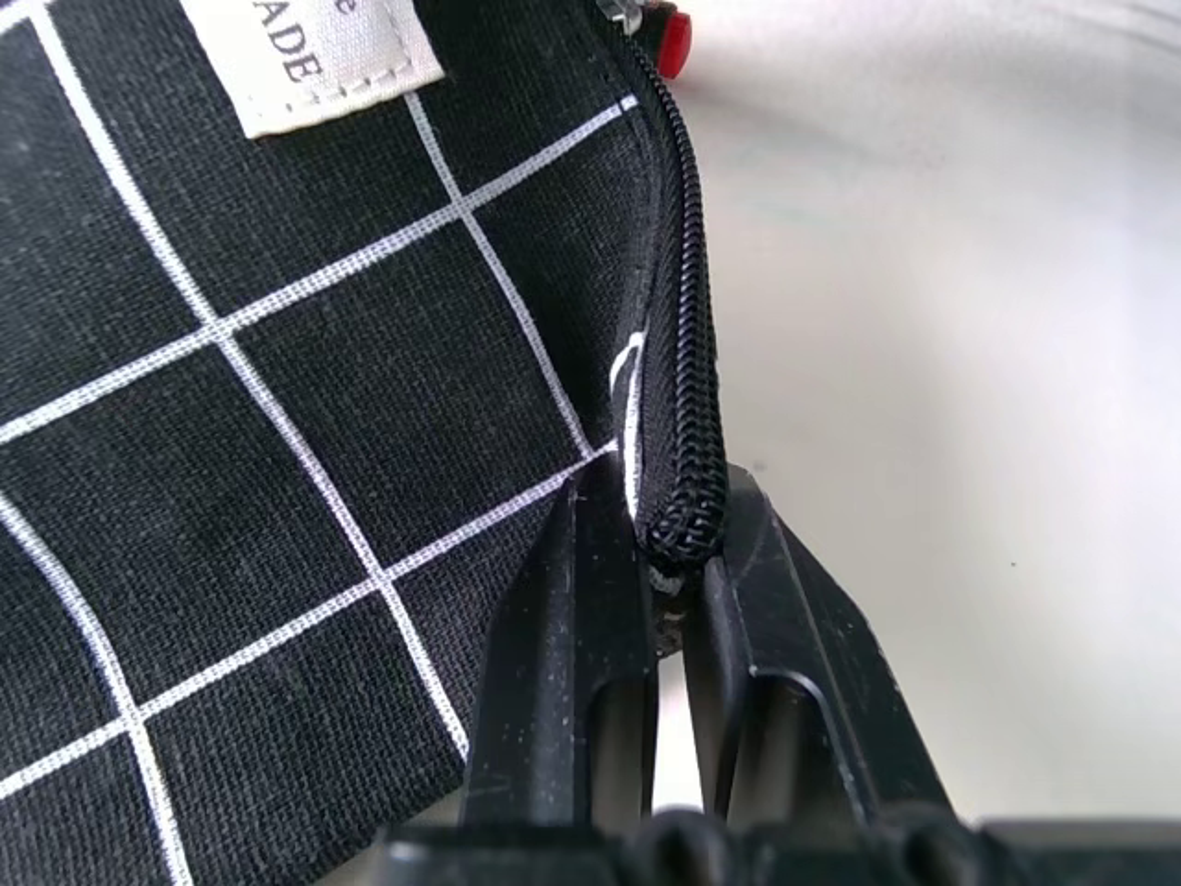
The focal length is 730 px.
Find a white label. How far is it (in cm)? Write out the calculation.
Position in the image: (298, 63)
Edge pixels: (214, 69), (440, 69)
Size in the image = 440 - 214 = 226 px
Physical size ≈ 2.8 cm
Distance from the camera = focal length * physical size / size in the image = 730 * 2.8 / 226 = 9.0 cm
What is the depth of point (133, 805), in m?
0.091
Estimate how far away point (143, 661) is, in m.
0.095
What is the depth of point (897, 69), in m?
0.187
